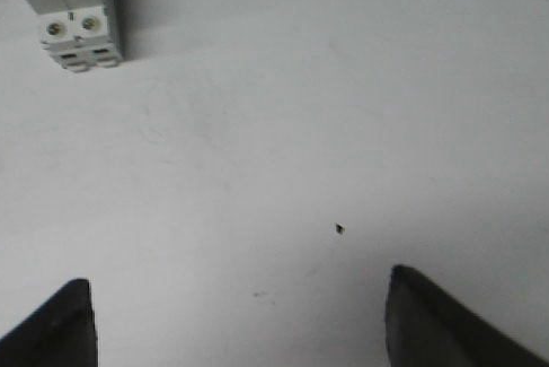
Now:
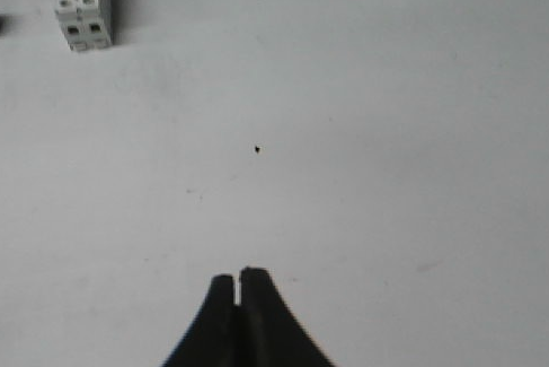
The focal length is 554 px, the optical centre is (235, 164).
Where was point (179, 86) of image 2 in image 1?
[227, 130]
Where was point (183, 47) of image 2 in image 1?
[223, 62]
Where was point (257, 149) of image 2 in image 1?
[340, 229]
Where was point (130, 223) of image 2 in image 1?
[194, 349]
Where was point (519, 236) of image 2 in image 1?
out of view
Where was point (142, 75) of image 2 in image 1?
[173, 112]
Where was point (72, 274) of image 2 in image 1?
out of view
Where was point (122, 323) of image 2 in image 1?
out of view
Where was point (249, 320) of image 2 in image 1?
on the gripper
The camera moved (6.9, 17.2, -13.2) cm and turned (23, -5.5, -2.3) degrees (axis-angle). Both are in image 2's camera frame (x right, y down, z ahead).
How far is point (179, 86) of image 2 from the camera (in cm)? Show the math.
In image 1: (227, 130)
Lens distortion: small
Without the rotation = (227, 130) rotated by (-23, 5.5, 2.3) degrees = (279, 361)
Disparity in y = 361 − 86 = 275 px
Pixels from centre = 361 − 164 = 197 px
Depth = (focal length × move down − pixels from centre × move ahead) ÷ disparity = (554 × 17.2 − 197 × (-13.2)) ÷ 275 = (9528.8 − (-2600.4)) ÷ 275 = 12129.2 ÷ 275 = 44.1 cm
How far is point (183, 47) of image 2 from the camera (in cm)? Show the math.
In image 1: (223, 62)
Lens distortion: small
Without the rotation = (223, 62) rotated by (-23, 5.5, 2.3) degrees = (277, 288)
Disparity in y = 288 − 47 = 241 px
Pixels from centre = 288 − 164 = 124 px
Depth = (focal length × move down − pixels from centre × move ahead) ÷ disparity = (554 × 17.2 − 124 × (-13.2)) ÷ 241 = (9528.8 − (-1636.8)) ÷ 241 = 11165.6 ÷ 241 = 46.3 cm
